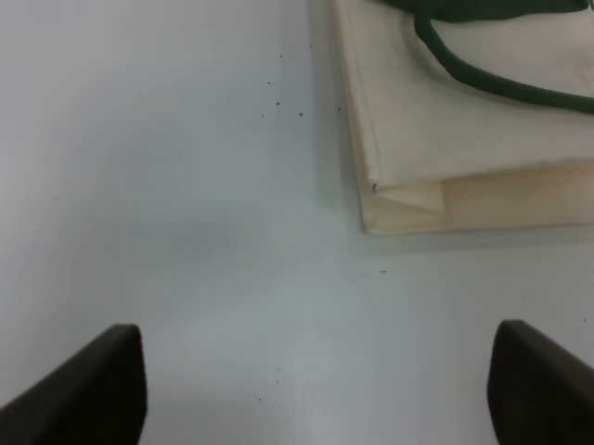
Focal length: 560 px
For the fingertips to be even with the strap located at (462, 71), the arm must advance 348 mm.
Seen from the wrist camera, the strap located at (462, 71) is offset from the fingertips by 123 mm to the right.
